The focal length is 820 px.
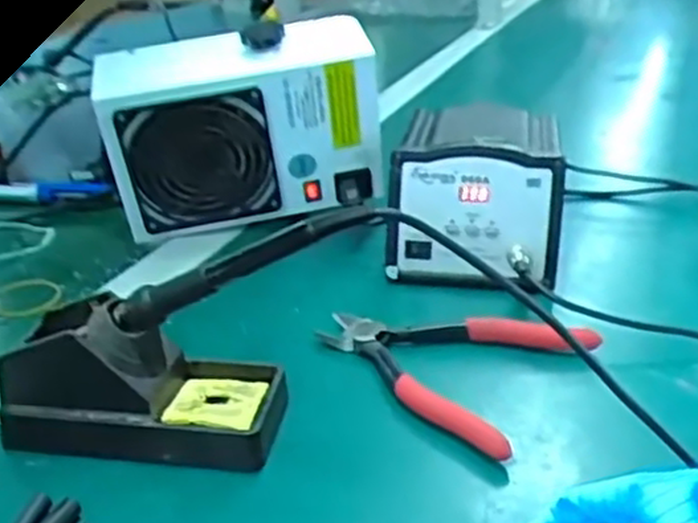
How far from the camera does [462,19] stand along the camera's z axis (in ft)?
6.965

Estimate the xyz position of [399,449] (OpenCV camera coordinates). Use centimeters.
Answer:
(2.8, 10.3, 45.4)

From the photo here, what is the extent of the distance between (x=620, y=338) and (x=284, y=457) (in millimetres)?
242

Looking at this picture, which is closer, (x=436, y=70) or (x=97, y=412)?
(x=97, y=412)

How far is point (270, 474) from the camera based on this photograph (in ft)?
1.448

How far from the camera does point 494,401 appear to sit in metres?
0.514

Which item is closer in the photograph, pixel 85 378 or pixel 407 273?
pixel 85 378

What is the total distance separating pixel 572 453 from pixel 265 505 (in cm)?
17.0

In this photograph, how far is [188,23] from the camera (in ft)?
7.753

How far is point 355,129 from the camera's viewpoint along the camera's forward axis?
2.381ft

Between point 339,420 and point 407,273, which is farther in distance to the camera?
point 407,273

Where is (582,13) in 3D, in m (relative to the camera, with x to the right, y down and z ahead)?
(0.723, -0.768, 2.539)

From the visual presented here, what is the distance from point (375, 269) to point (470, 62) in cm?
91.5

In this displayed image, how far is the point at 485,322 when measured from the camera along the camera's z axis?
55.6 cm

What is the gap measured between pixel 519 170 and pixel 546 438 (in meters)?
0.222

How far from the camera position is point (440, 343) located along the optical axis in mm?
566

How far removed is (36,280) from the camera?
69.3 centimetres

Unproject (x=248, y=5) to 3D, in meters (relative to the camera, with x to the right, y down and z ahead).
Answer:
(-0.284, -0.722, 2.326)

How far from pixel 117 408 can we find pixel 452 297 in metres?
0.292

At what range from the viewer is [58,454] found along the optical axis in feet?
1.509

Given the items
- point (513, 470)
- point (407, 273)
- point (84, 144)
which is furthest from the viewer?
point (84, 144)

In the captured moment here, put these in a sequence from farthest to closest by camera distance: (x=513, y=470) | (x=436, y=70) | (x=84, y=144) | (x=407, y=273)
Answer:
(x=436, y=70)
(x=84, y=144)
(x=407, y=273)
(x=513, y=470)

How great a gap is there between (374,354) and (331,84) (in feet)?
0.869
